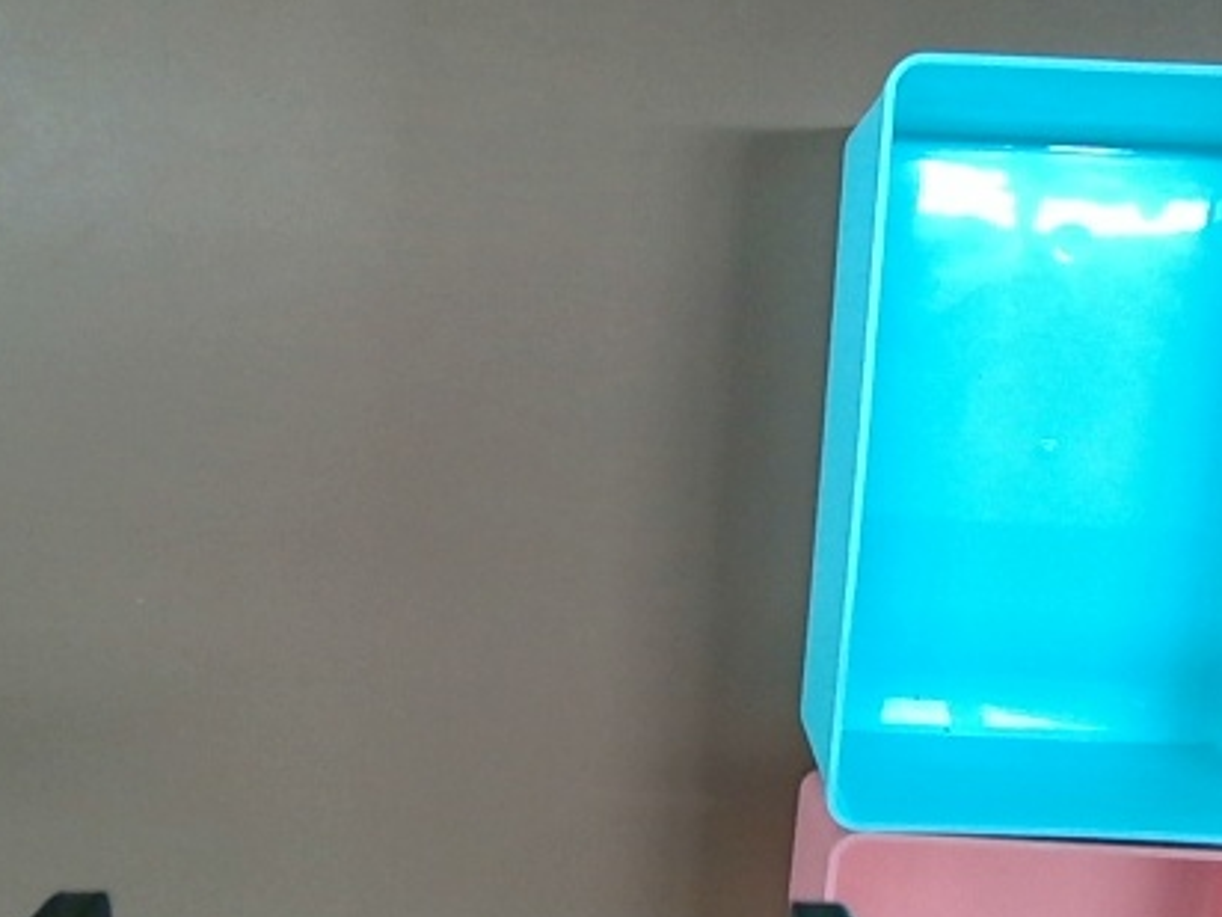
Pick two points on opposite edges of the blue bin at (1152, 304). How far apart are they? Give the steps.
Actual span ≈ 31.6 cm
Opposite edges: (1110, 836), (1169, 67)
Span in the image = √((1169 - 1110)² + (836 - 67)²) = 771 px
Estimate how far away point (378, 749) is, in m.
0.596
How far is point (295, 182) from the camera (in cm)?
55.6
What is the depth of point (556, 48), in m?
0.545
